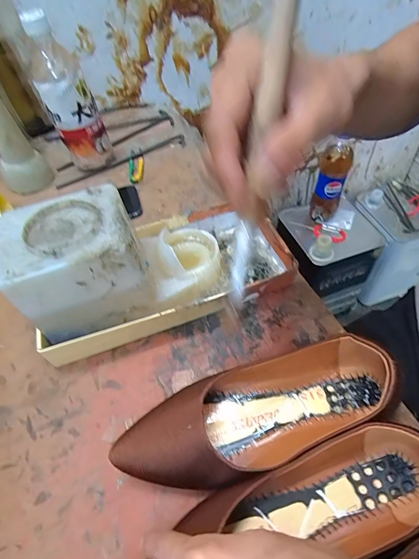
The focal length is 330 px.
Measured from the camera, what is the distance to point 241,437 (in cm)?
27.5

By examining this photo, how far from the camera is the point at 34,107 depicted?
24.40 inches

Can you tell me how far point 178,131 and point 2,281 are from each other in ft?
1.51

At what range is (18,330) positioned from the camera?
1.241 feet

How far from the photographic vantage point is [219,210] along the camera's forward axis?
427mm

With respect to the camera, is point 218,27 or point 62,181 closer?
point 62,181

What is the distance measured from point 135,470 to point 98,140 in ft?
1.55

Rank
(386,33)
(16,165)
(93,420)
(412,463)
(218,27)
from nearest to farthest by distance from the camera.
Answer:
(412,463) → (93,420) → (16,165) → (218,27) → (386,33)

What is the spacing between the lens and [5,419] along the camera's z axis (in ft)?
1.04

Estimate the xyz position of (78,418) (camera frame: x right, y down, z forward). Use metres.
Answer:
(-0.124, 0.133, 0.308)

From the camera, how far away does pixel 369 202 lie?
1.05 m

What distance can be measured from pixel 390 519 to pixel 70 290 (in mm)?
313

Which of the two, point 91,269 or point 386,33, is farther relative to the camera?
point 386,33

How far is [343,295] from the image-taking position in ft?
3.45

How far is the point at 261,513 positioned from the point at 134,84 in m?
0.73

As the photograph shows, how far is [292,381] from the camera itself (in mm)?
298

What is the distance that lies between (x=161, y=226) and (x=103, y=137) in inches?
8.80

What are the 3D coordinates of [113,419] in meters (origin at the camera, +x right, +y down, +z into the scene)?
(-0.090, 0.133, 0.304)

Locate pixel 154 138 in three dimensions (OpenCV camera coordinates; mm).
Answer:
(-95, -245, 619)

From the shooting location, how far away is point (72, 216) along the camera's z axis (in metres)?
0.32

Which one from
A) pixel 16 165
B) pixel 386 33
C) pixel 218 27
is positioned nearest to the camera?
pixel 16 165

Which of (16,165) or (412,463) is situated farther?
(16,165)

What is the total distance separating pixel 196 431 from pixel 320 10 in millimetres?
841
